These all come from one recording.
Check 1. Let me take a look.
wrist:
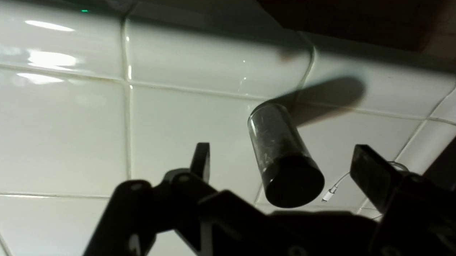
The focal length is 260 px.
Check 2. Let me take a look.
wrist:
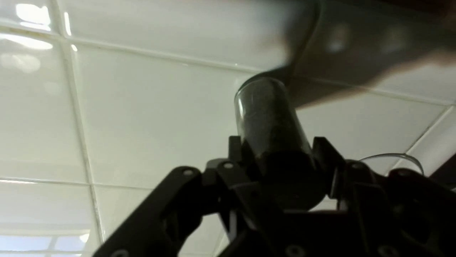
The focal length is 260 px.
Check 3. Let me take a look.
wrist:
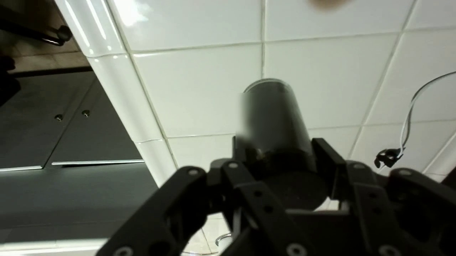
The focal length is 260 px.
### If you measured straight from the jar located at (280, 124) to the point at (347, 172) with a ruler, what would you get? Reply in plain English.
The straight-line distance between the jar located at (280, 124) and the point at (347, 172) is 4.7 cm.

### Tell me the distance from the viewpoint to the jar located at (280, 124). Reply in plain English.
The camera is separated from the jar located at (280, 124) by 15.5 cm.

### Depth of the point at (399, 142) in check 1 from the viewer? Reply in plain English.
The camera sees the point at (399, 142) in check 1 at a depth of 30.3 cm.

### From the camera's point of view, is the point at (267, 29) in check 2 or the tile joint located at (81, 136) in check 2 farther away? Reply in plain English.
Out of the tile joint located at (81, 136) in check 2 and the point at (267, 29) in check 2, the one further from the camera is the tile joint located at (81, 136) in check 2.

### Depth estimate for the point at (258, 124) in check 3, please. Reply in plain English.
Looking through the camera, the point at (258, 124) in check 3 is about 16.0 cm away.

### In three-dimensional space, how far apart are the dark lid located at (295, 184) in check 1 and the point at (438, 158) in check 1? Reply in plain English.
The estimated distance from the point at (438, 158) in check 1 to the dark lid located at (295, 184) in check 1 is 24.7 cm.

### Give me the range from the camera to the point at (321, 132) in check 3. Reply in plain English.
The point at (321, 132) in check 3 is at a depth of 41.2 cm.

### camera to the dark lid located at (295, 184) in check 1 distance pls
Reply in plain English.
The depth of the dark lid located at (295, 184) in check 1 is 19.2 cm.

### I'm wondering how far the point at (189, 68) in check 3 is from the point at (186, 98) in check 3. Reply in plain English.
The direct distance between the point at (186, 98) in check 3 and the point at (189, 68) in check 3 works out to 5.1 cm.

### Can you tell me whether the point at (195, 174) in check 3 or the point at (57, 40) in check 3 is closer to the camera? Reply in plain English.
From the camera's viewpoint, the closer of the point at (195, 174) in check 3 and the point at (57, 40) in check 3 is the point at (195, 174) in check 3.

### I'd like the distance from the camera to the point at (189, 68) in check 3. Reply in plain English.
From where the picture was taken, the point at (189, 68) in check 3 is about 32.2 cm away.

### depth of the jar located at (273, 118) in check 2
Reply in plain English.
The estimated depth of the jar located at (273, 118) in check 2 from the camera is 16.0 cm.

